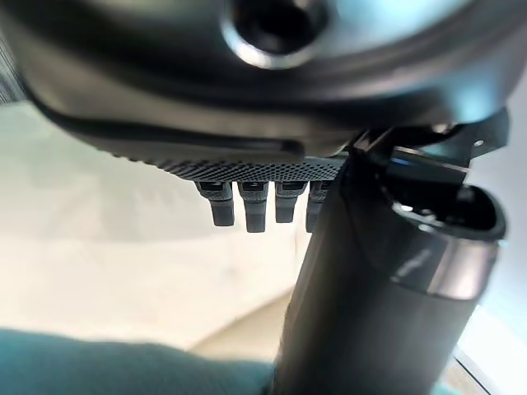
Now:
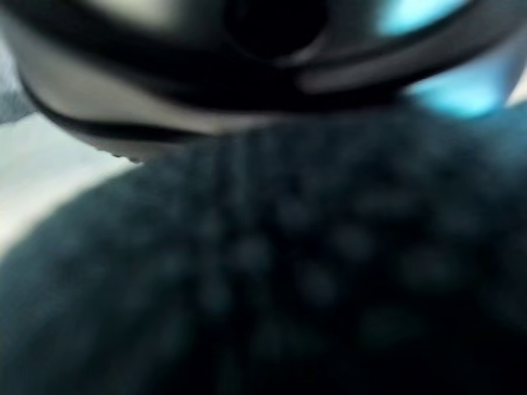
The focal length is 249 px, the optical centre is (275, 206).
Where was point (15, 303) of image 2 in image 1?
out of view
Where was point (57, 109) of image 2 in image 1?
on the gripper
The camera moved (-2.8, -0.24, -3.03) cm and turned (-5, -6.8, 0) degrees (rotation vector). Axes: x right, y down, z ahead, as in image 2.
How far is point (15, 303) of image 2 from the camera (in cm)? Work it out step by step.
Match in image 1: out of view, so can't triangulate
Depth by eye ≈ 4.4 cm
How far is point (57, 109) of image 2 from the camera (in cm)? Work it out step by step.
Match in image 1: it moves with the camera, so can't triangulate
Depth by eye ≈ 7.5 cm
